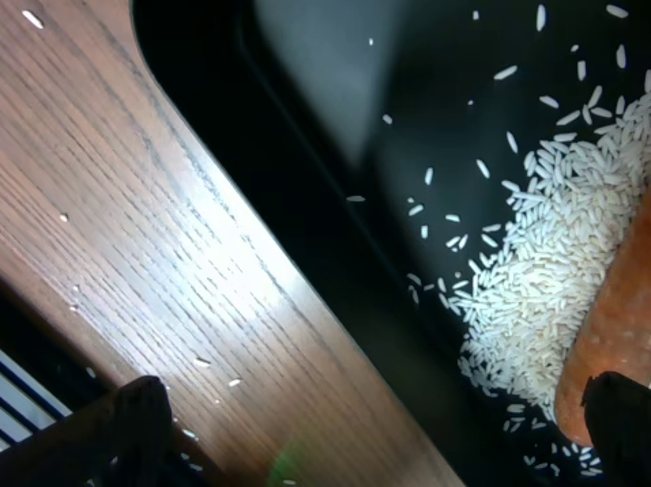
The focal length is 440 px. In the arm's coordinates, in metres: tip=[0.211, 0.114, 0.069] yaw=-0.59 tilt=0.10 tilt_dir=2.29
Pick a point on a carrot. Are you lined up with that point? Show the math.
Carrot: pixel (629, 321)
Going straight down, the gripper lands at: (392, 246)
Gap right in the picture ≈ 0.079 m
Gap up in the picture ≈ -0.012 m
Picture right, in the arm's axes = (cos(yaw), sin(yaw)) = (cos(-0.59), sin(-0.59)) = (0.831, -0.556)
Picture up, in the arm's axes = (-sin(yaw), cos(yaw)) = (0.556, 0.831)
Move = gap right × picture right + gap up × picture up = 0.079 × (0.831, -0.556) + (-0.012) × (0.556, 0.831) = (0.059, -0.054) m
Goal = tip + move = (0.211, 0.114) + (0.059, -0.054) = (0.270, 0.060) m
Length of the move = √(0.059² + (-0.054)²) = 0.080 m
Lined up (within 0.02 m)? 0.080 ≥ 0.02, so no
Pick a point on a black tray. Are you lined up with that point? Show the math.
Black tray: pixel (278, 80)
Going straight down, the gripper lands at: (392, 246)
Gap right in the picture ≈ -0.039 m
Gap up in the picture ≈ 0.058 m
Picture right, in the arm's axes = (cos(yaw), sin(yaw)) = (cos(-0.59), sin(-0.59)) = (0.831, -0.556)
Picture up, in the arm's axes = (-sin(yaw), cos(yaw)) = (0.556, 0.831)
Move = gap right × picture right + gap up × picture up = -0.039 × (0.831, -0.556) + 0.058 × (0.556, 0.831) = (0.000, 0.070) m
Goal = tip + move = (0.211, 0.114) + (0.000, 0.070) = (0.211, 0.184) m
Length of the move = √(0.000² + 0.070²) = 0.070 m
Lined up (within 0.02 m)? 0.070 ≥ 0.02, so no
